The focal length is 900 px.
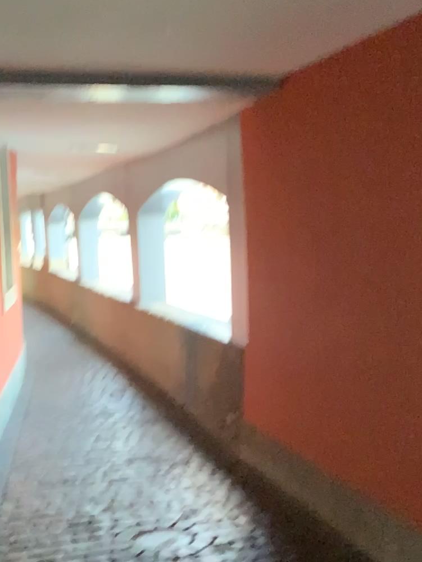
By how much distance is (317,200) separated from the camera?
4.06 meters

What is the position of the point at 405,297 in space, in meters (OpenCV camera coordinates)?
(0.72, 0.06, 3.32)

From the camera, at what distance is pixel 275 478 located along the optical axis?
15.2 ft

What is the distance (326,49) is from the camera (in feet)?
11.9

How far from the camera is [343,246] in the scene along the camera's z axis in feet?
12.5

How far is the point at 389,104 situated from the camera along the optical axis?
3383mm

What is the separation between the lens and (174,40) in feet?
11.0

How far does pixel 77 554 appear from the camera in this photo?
146 inches

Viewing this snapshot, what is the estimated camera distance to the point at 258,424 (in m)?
4.97

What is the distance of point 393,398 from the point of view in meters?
3.44

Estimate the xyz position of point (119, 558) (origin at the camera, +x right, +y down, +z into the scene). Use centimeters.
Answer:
(-37, 113, 366)

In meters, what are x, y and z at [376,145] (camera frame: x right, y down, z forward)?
(0.65, -0.53, 3.49)
